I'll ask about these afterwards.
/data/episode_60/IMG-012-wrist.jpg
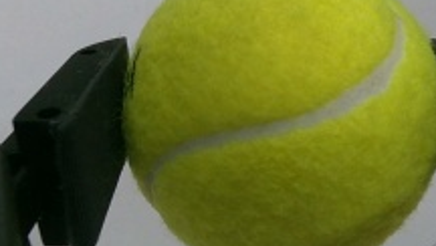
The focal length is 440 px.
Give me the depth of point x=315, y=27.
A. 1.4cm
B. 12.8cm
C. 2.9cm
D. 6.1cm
D
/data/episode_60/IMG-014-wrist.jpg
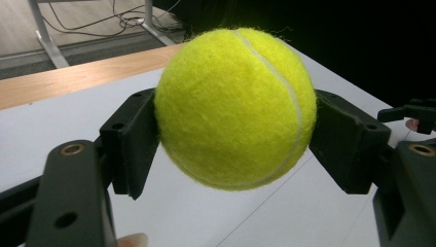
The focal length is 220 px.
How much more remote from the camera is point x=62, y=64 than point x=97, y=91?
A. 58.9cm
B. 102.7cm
B
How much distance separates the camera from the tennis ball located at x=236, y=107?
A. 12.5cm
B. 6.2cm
B
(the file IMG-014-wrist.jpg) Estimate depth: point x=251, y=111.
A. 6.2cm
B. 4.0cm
A
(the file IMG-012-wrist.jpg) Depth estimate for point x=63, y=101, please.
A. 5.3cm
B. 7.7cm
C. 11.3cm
B
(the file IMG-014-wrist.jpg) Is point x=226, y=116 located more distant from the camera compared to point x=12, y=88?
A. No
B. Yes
A
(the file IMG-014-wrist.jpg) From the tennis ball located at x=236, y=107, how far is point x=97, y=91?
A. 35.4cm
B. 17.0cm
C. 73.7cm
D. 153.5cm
A
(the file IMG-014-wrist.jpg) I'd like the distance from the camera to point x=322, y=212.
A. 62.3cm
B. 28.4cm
B
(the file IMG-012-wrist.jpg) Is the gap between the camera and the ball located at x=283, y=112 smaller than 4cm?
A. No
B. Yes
A
